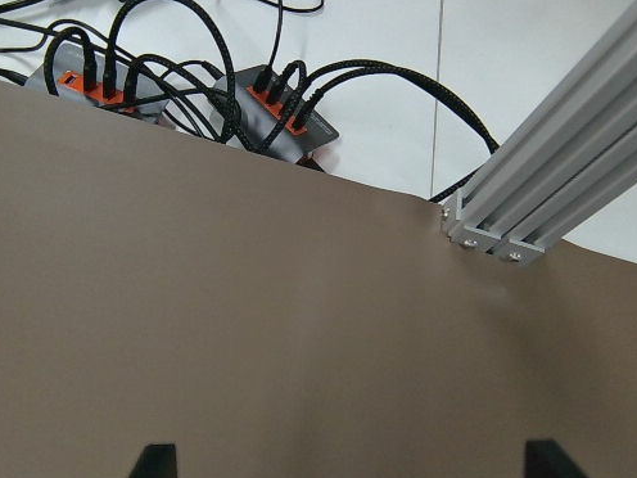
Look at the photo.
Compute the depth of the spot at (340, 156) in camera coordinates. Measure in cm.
Approximately 53.8 cm.
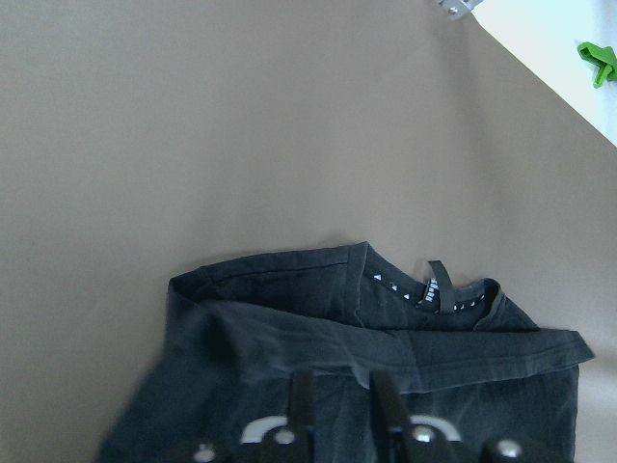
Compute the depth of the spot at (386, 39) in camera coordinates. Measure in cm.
Approximately 47.7 cm.
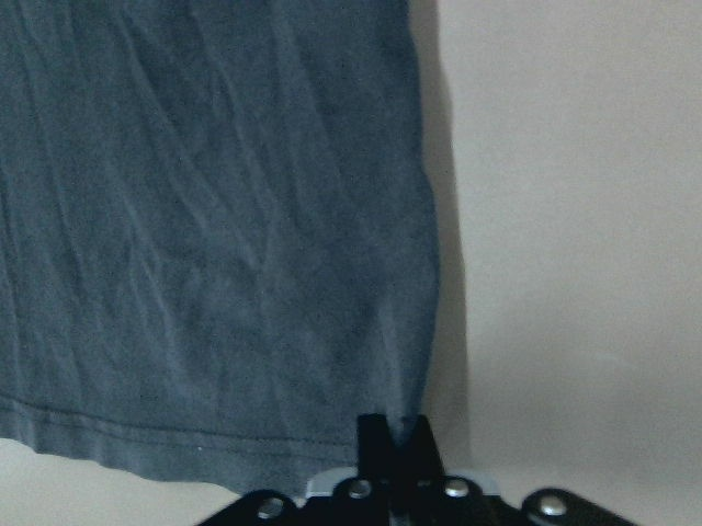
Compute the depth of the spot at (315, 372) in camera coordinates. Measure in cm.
Approximately 15.8 cm.
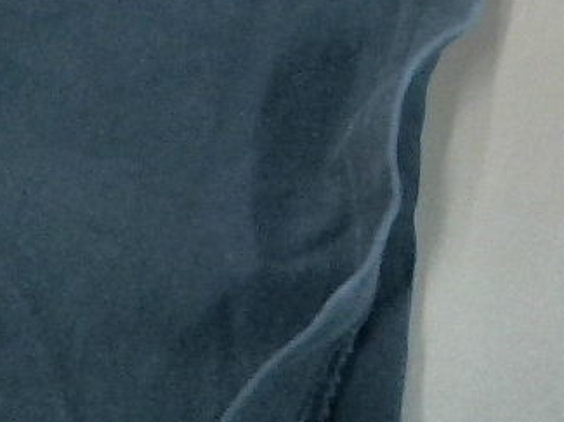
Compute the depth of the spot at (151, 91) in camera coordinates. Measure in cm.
Approximately 20.2 cm.
